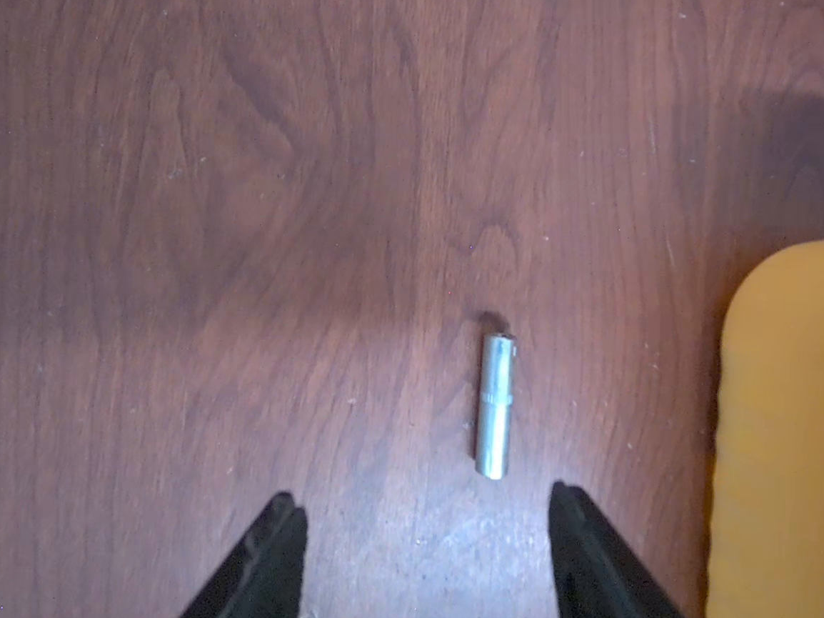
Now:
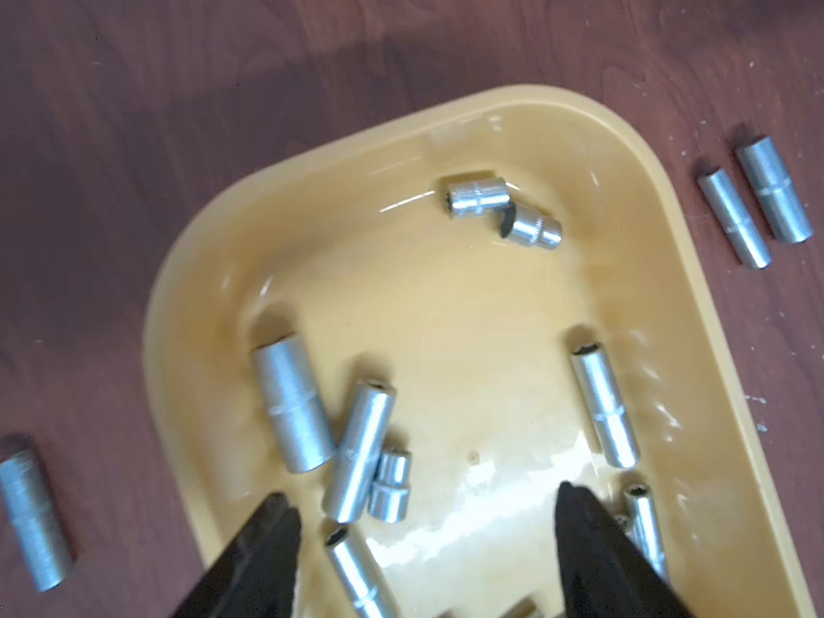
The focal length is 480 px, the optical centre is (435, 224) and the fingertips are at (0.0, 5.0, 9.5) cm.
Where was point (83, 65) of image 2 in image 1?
[672, 12]
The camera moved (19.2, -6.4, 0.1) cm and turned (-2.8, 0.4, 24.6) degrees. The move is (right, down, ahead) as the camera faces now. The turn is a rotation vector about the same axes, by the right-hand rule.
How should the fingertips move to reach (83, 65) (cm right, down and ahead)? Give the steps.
Same point in image 1: (672, 12)
Lens distortion: small
Corrected for the turn = (672, 12) rotated by (2.8, -0.4, -24.6) degrees = (557, -97)
Disparity in x = 557 - 83 = 474 px
Pixels from centre = 557 - 435 = 122 px
Depth = (focal length * move right - pixels from centre * move ahead) / disparity = (480 * 19.2 - 122 * 0.1) / 474 = (9216 - 12.2) / 474 = 9203.8 / 474 = 19.4 cm
Right of the camera ≈ -14.2 cm
Down from the camera ≈ -6.1 cm
Offset = (right, down, depth) - fingertips = (-14.2, -6.1, 19.4) - (0.0, 5.0, 9.5) = (-14.2, -11.1, 9.9) cm
Between the fingers? no
